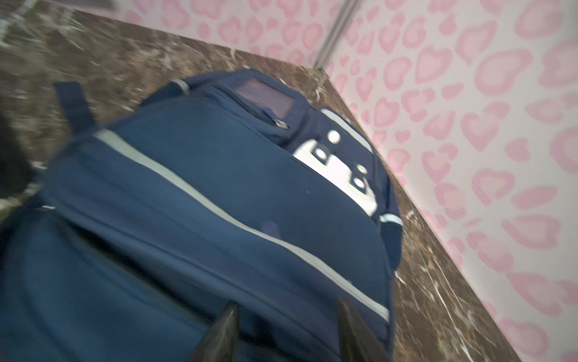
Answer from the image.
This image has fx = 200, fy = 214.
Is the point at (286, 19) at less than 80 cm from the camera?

yes

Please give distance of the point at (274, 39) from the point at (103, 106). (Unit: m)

roughly 0.489 m

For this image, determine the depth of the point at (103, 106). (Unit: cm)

roughly 27.4 cm

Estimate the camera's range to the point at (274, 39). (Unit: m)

roughly 0.599 m

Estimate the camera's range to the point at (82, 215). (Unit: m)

roughly 0.106 m

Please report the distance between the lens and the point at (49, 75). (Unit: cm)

roughly 26.6 cm

